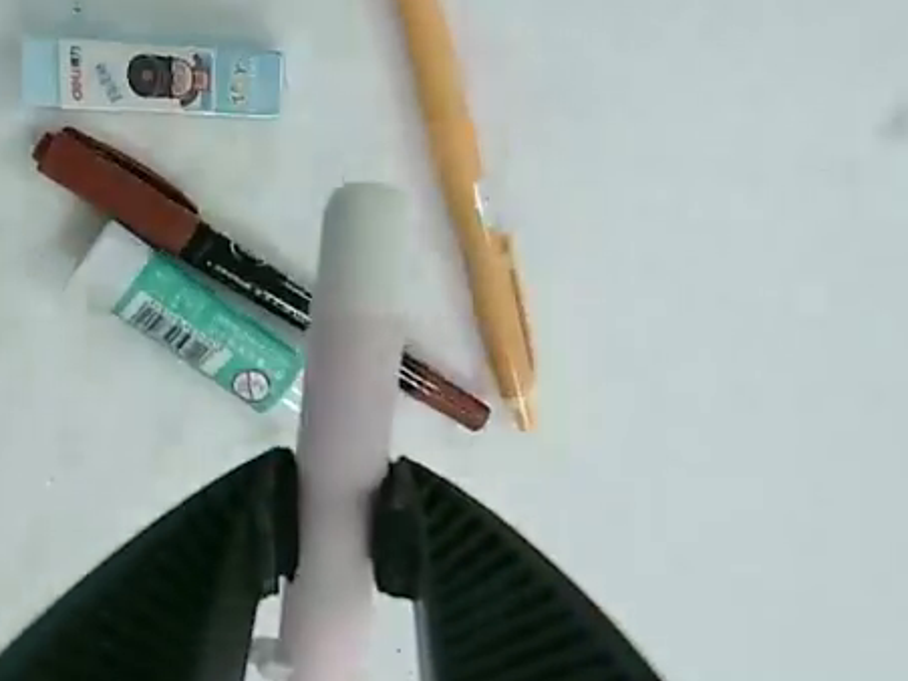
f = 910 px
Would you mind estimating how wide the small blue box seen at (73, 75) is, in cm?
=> 1.6 cm
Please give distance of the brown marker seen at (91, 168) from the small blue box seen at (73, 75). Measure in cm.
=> 2.3 cm
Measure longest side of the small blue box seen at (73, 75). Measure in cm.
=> 6.2 cm
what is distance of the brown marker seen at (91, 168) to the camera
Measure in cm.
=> 22.9 cm
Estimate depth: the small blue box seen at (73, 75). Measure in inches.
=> 8.6 in
